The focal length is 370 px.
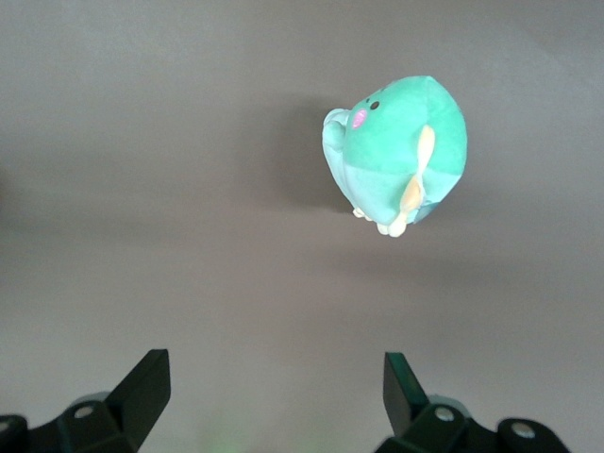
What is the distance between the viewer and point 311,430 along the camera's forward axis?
1.980ft

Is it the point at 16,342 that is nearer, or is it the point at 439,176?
the point at 439,176

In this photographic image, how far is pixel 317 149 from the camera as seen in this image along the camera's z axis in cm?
45.3

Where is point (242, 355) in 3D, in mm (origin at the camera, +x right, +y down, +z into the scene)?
(-94, 193, 551)

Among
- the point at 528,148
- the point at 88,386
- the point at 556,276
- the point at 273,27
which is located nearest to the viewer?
the point at 273,27

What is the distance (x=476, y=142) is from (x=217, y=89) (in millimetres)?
323

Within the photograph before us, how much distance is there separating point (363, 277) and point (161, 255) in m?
0.280

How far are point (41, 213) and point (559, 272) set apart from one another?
71.1 cm

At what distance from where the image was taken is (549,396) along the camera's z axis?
588 mm

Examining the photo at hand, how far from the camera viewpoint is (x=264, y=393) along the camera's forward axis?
0.576m

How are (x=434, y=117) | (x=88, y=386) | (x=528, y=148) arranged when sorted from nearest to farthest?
(x=434, y=117), (x=528, y=148), (x=88, y=386)

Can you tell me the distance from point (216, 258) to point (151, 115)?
19.7 centimetres

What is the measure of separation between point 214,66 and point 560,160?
44.5cm

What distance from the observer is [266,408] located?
58.6cm

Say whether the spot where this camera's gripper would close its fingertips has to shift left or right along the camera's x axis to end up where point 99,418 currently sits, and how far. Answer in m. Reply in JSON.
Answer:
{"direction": "left", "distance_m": 0.051}

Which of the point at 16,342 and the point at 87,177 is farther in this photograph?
the point at 16,342

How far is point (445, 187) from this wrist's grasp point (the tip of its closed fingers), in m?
0.203

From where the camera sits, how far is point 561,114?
444mm

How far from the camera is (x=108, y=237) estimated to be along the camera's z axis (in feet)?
1.594

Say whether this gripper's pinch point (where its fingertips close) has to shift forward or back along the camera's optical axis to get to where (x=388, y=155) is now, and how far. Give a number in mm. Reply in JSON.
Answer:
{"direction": "forward", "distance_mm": 118}

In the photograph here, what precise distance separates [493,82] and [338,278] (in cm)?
31.3

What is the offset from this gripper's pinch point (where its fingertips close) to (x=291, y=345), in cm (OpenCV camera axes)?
(-0.9, 11.7, 38.4)

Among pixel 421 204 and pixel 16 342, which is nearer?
pixel 421 204

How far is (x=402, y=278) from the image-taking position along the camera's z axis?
0.514 m

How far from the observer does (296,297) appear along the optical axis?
1.709 feet

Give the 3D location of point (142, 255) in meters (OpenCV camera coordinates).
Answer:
(-0.220, 0.037, 0.495)

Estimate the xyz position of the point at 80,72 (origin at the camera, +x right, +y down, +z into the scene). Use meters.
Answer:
(-0.259, -0.180, 0.419)
